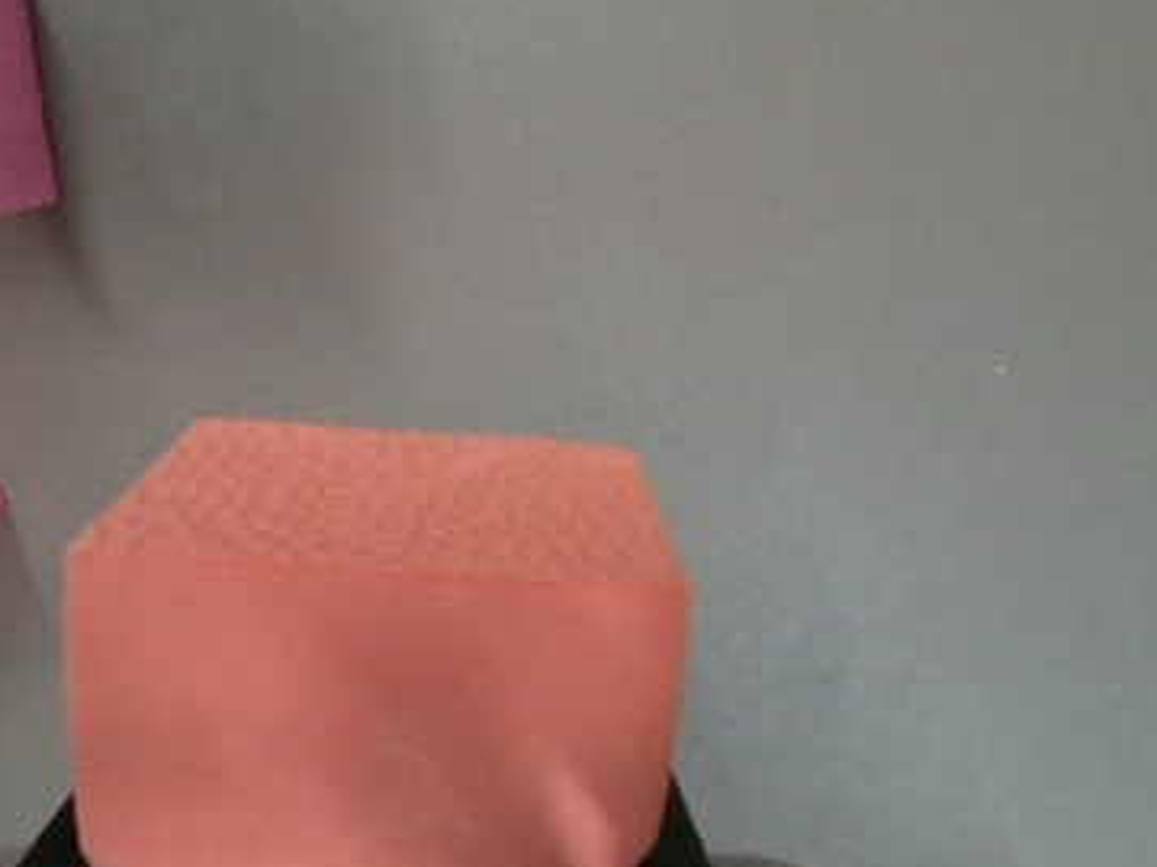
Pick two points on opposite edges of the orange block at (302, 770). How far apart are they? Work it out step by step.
Actual span ≈ 5.6 cm
Edges: (75, 770), (666, 770)
Span in the image = 666 − 75 = 591 px
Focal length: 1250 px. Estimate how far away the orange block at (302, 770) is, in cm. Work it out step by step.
Distance from the camera = focal length × actual span ÷ span in the image = 1250 × 5.6 ÷ 591 = 11.8 cm
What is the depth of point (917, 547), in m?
0.310
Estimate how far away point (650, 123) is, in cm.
28.9
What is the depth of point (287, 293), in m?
0.296
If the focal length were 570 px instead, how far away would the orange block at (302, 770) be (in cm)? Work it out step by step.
Distance from the camera = focal length × actual span ÷ span in the image = 570 × 5.6 ÷ 591 = 5.4 cm
